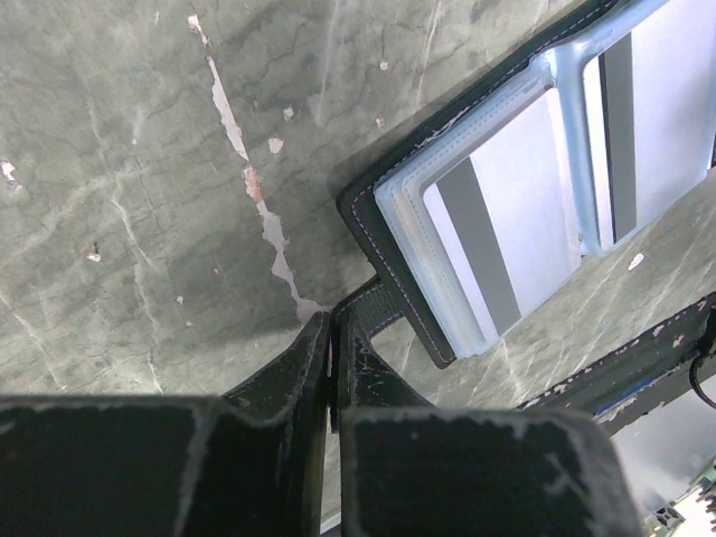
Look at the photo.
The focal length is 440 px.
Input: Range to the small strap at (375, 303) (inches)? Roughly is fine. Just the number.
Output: 6
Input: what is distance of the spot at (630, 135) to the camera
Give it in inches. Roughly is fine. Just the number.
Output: 6
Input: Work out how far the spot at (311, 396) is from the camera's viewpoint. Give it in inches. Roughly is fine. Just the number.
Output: 3
